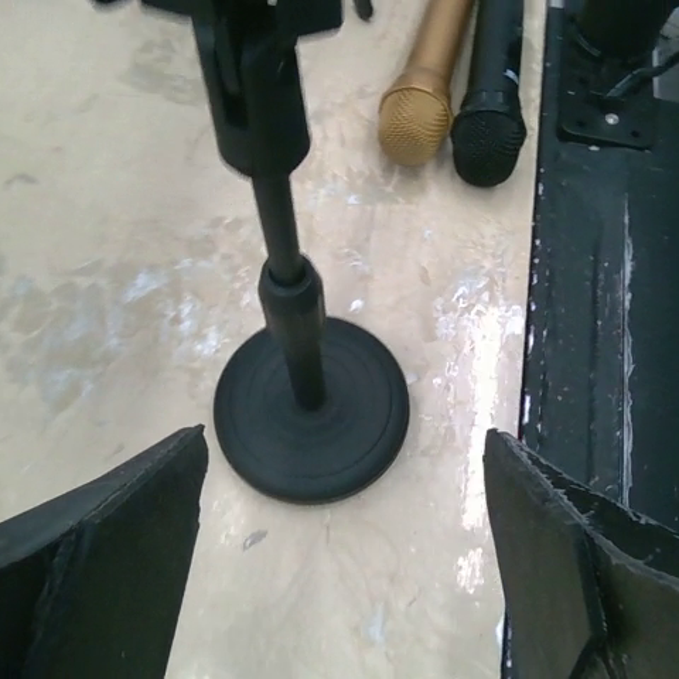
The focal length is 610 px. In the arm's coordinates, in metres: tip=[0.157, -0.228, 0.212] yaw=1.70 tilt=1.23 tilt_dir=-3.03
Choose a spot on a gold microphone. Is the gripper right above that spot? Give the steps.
Gold microphone: at (415, 102)
Going straight down, the gripper lands at: (333, 526)
Gap right in the image ≈ 0.043 m
Gap up in the image ≈ 0.254 m
Image right, in the arm's axes = (cos(yaw), sin(yaw)) = (cos(1.70), sin(1.70)) = (-0.129, 0.992)
Image up, in the arm's axes = (-sin(yaw), cos(yaw)) = (-0.992, -0.129)
Move = gap right · image right + gap up · image up = 0.043 · (-0.129, 0.992) + 0.254 · (-0.992, -0.129) = (-0.258, 0.010) m
New position = tip + move = (0.157, -0.228) + (-0.258, 0.010) = (-0.101, -0.218) m
Length of the move = √((-0.258)² + 0.010²) = 0.258 m
Lined up (within 0.02 m)? 0.258 ≥ 0.02, so no
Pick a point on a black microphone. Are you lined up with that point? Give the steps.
Black microphone: at (490, 128)
Going straight down, the gripper lands at: (333, 526)
Gap right in the image ≈ 0.092 m
Gap up in the image ≈ 0.240 m
Image right, in the arm's axes = (cos(yaw), sin(yaw)) = (cos(1.70), sin(1.70)) = (-0.129, 0.992)
Image up, in the arm's axes = (-sin(yaw), cos(yaw)) = (-0.992, -0.129)
Move = gap right · image right + gap up · image up = 0.092 · (-0.129, 0.992) + 0.240 · (-0.992, -0.129) = (-0.250, 0.060) m
New position = tip + move = (0.157, -0.228) + (-0.250, 0.060) = (-0.093, -0.168) m
Length of the move = √((-0.250)² + 0.060²) = 0.257 m
Lined up (within 0.02 m)? 0.257 ≥ 0.02, so no
